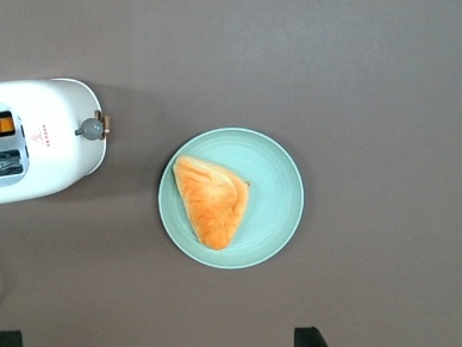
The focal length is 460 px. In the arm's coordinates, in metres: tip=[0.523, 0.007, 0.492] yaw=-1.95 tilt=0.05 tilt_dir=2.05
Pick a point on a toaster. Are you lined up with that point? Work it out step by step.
Toaster: pixel (13, 141)
Where the gripper would land: (197, 147)
Offset right in the image ≈ -0.194 m
Offset up in the image ≈ 0.029 m
Image right, in the arm's axes = (cos(yaw), sin(yaw)) = (cos(-1.95), sin(-1.95)) = (-0.370, -0.929)
Image up, in the arm's axes = (-sin(yaw), cos(yaw)) = (0.929, -0.370)
Move = offset right × image right + offset up × image up = -0.194 × (-0.370, -0.929) + 0.029 × (0.929, -0.370) = (0.099, 0.169) m
Target = tip + move = (0.523, 0.007) + (0.099, 0.169) = (0.622, 0.176) m
Distance to move = √(0.099² + 0.169²) = 0.196 m
Lined up (within 0.02 m)? 0.196 ≥ 0.02, so no
